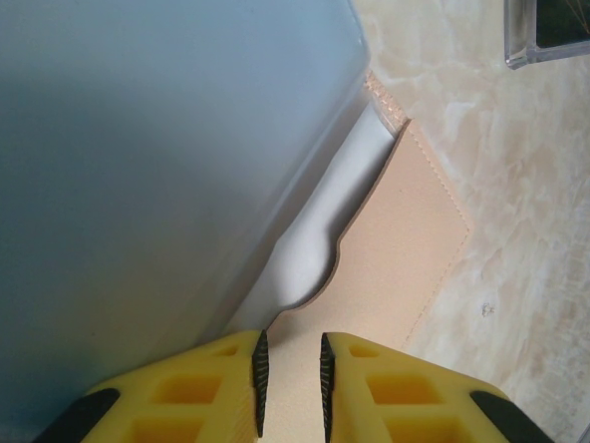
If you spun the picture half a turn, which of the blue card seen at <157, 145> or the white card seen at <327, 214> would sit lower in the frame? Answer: The blue card.
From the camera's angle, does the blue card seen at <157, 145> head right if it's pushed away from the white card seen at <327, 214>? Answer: No.
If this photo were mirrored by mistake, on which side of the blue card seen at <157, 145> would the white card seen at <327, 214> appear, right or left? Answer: Left.
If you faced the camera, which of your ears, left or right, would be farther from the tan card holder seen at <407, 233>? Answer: Right.
